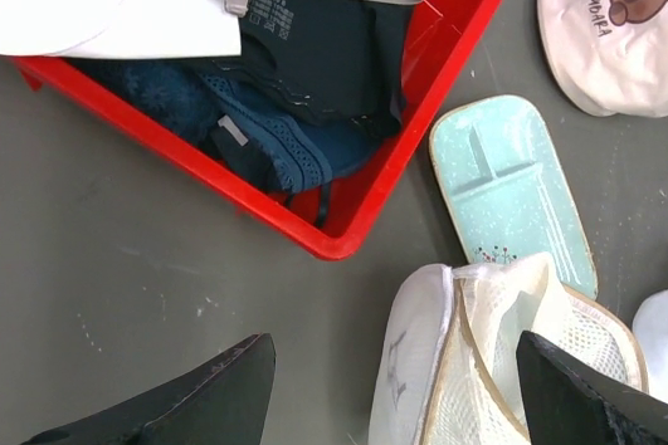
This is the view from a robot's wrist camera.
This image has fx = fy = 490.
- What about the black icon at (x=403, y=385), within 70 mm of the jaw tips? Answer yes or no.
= no
